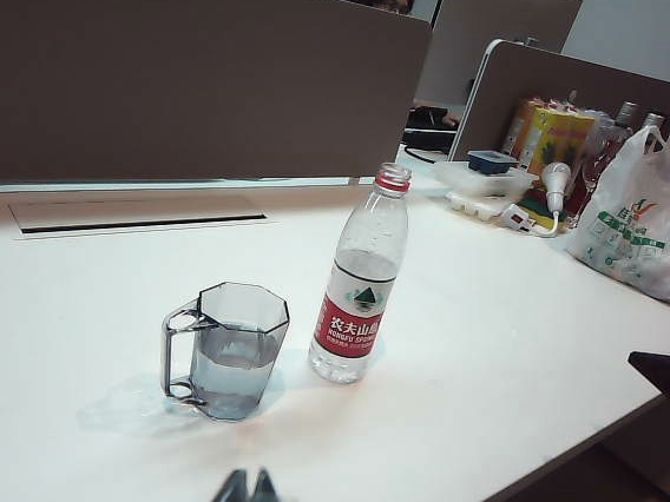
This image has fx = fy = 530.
### Is the bottle at <375, 233> within a radius of 40 in around the gripper fingertips? Write 1 for yes and 0 for no.
1

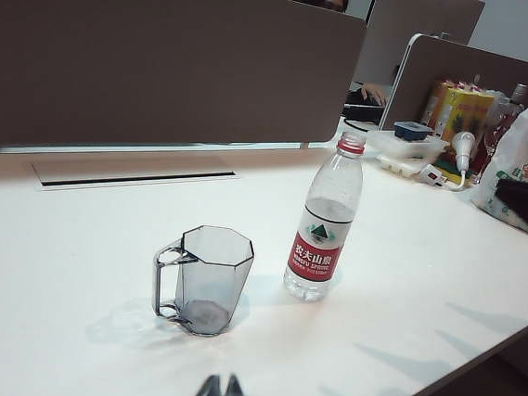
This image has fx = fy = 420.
### Is the mug within a radius of 33 in around the gripper fingertips? Write 1 for yes and 0 for no.
1

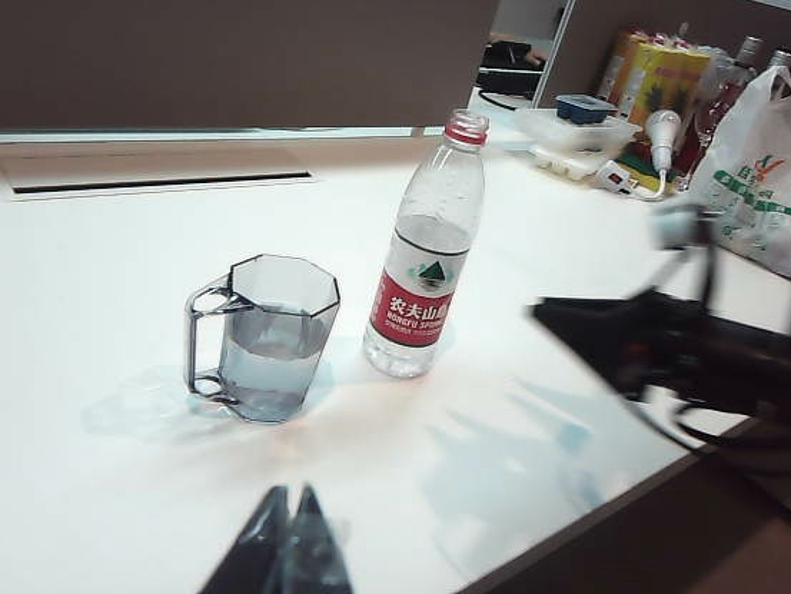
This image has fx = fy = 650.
### Is the mug within a radius of 20 in around the gripper fingertips? Write 1 for yes and 0 for no.
1

